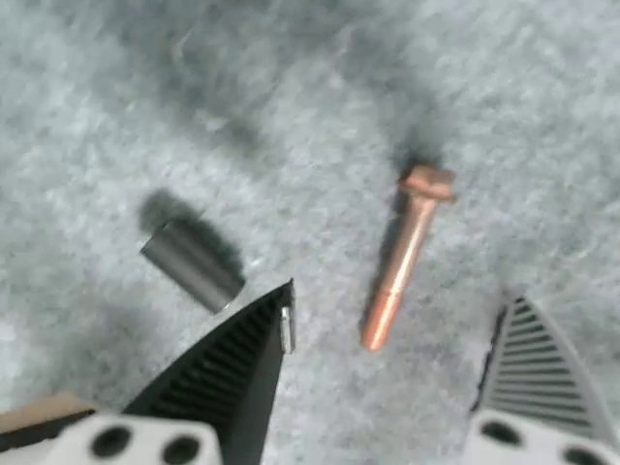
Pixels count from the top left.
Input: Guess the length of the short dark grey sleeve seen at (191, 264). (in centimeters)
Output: around 3 centimeters
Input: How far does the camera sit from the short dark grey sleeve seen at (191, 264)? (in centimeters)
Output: around 14 centimeters
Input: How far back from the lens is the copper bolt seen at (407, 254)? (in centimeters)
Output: around 15 centimeters
